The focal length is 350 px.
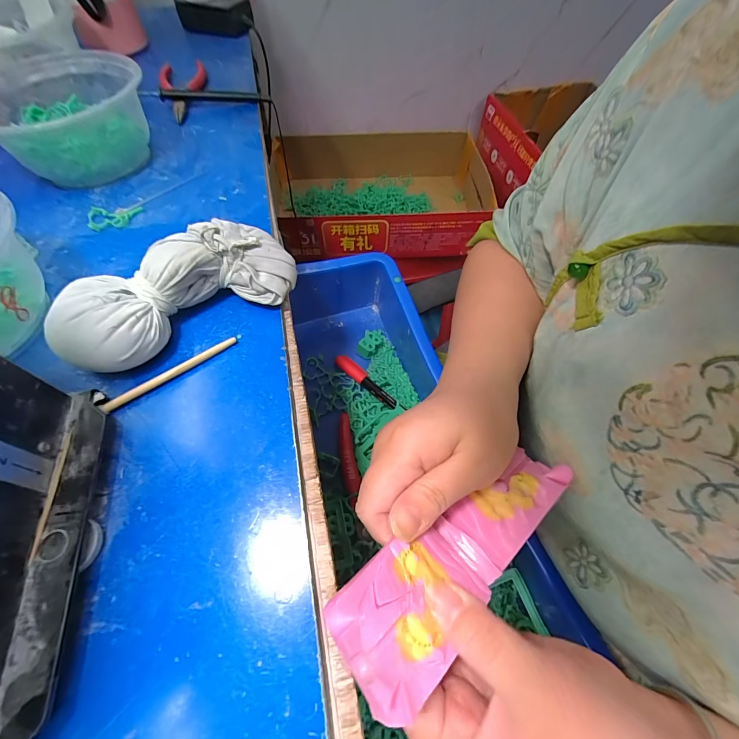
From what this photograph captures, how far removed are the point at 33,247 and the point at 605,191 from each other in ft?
1.29

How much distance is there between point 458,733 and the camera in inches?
5.26

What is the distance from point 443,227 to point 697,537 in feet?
1.81

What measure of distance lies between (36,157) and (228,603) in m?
0.35

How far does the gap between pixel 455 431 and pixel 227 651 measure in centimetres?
13.5

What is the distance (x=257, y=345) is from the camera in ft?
0.72

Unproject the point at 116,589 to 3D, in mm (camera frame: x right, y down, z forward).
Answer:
(-113, 98, 155)

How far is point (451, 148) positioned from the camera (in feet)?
2.40

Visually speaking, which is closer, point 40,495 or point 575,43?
point 40,495

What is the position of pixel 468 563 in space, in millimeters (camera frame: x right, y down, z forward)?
(48, 94, 169)

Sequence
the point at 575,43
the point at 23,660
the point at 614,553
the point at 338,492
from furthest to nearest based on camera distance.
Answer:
the point at 575,43 > the point at 338,492 > the point at 614,553 > the point at 23,660

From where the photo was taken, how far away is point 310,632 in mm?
147

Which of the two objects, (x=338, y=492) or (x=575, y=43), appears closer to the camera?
(x=338, y=492)

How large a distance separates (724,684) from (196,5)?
794 mm

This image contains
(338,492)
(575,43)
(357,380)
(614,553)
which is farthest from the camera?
(575,43)

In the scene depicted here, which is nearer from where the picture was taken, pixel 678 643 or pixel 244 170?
pixel 678 643

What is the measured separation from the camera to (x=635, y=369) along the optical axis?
0.17m

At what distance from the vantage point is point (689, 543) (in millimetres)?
165

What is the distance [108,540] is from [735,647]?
11.14 inches

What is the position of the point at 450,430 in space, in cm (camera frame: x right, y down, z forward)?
(3.9, 3.0, 16.9)

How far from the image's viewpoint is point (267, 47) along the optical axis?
635 millimetres

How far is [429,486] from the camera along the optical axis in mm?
161

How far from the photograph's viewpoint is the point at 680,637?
17.0cm
